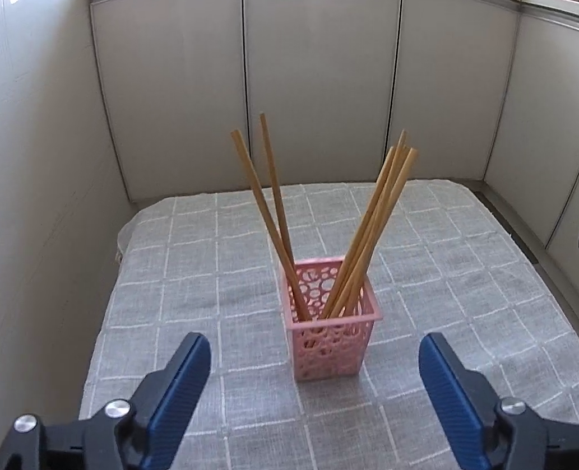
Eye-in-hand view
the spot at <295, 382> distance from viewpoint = 12 inches.
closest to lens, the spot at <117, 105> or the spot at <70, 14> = The spot at <70, 14>.
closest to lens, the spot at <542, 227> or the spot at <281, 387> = The spot at <281, 387>.
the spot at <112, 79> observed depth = 29 inches.
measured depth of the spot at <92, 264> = 28 inches.
